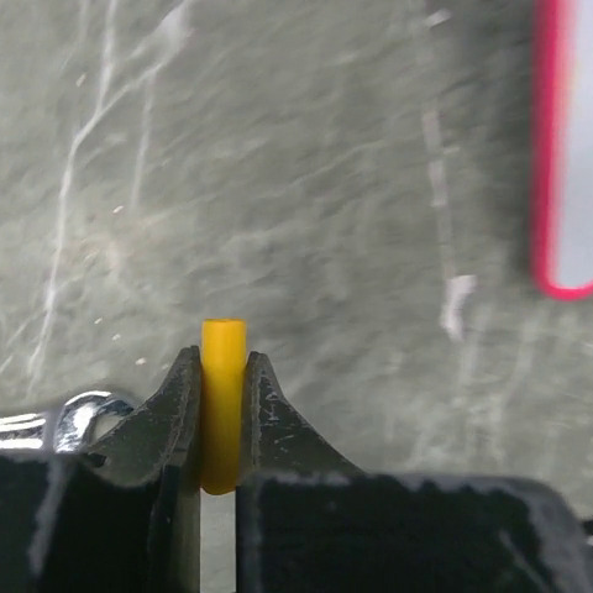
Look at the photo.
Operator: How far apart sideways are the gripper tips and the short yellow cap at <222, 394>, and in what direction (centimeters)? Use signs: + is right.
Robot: -0.1
